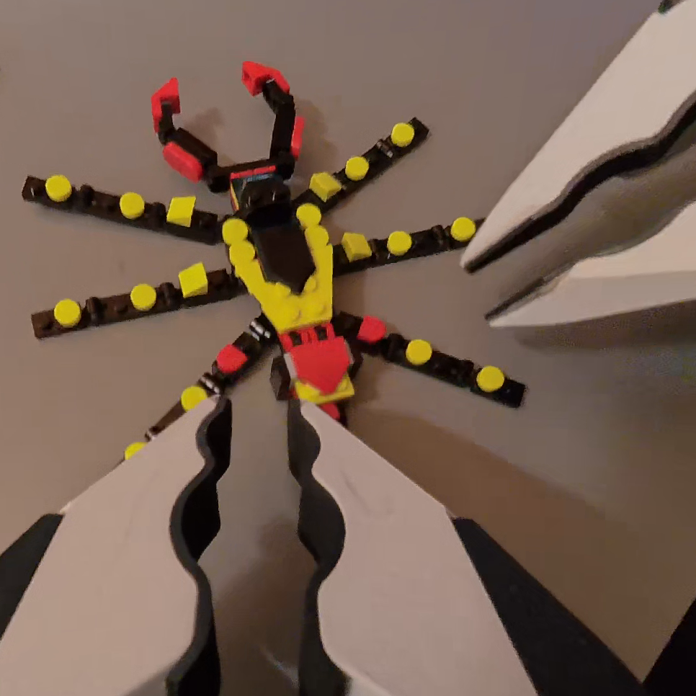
Prompt: distance camera the point at x=679, y=75
Response: 15.2cm

Prompt: The point at x=231, y=157 from the point at x=215, y=17, distance?
Response: 6.9cm

Prompt: does the camera sit more than 9cm from the point at x=274, y=679
(yes/no)
Response: yes

Prompt: Does the camera see the point at x=455, y=298 from a shorter distance than the point at x=215, y=17? (yes/no)
Response: yes

Prompt: Find the distance between the point at x=231, y=157 and the camera.
Response: 22.7cm

Prompt: What's the depth of the point at x=678, y=285 in this frame?
Response: 15.2cm

Prompt: How far are the point at x=455, y=298 and the point at x=678, y=285 from each other?
Response: 7.6cm

Prompt: Give the depth of the point at x=476, y=197 relative to the camera.
Response: 24.0cm

